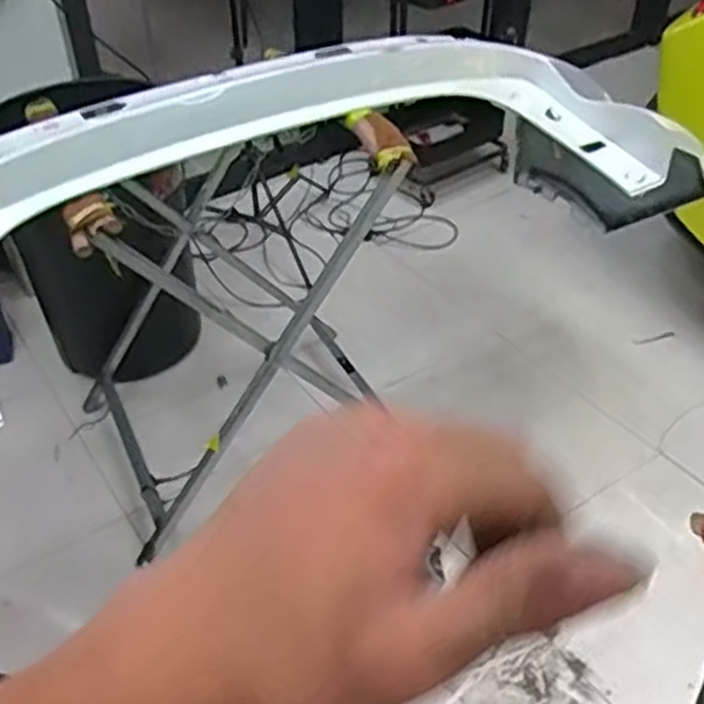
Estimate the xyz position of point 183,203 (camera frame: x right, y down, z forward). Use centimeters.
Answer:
(-45.1, -39.6, 213.3)

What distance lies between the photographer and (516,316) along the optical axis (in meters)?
2.589

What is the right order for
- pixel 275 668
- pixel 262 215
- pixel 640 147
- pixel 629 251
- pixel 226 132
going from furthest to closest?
pixel 262 215 > pixel 629 251 > pixel 640 147 > pixel 226 132 > pixel 275 668

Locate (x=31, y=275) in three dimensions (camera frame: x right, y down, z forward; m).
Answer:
(-0.965, -0.231, 2.363)

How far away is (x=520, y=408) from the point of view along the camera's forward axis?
100.04 inches

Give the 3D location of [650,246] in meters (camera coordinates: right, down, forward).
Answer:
(0.874, -0.308, 2.440)

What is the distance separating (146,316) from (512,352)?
1.154 meters

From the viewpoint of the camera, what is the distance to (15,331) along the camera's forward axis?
2.451m

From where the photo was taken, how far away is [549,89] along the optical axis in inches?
69.98

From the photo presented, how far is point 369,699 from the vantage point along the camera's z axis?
0.202 meters

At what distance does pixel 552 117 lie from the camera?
1.748 metres

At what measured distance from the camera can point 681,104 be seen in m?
2.309

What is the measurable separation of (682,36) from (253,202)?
4.632 feet

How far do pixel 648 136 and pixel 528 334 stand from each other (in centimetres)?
94.6

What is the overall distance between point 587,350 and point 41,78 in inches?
71.51

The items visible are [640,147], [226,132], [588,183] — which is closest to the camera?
[226,132]

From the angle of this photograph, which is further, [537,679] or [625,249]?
[625,249]

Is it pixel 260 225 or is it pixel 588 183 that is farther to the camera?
pixel 260 225

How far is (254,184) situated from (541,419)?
4.181ft

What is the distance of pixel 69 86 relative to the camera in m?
2.287

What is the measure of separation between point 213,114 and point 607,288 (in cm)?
145.0

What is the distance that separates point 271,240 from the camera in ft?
9.652

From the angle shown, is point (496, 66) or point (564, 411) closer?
point (496, 66)
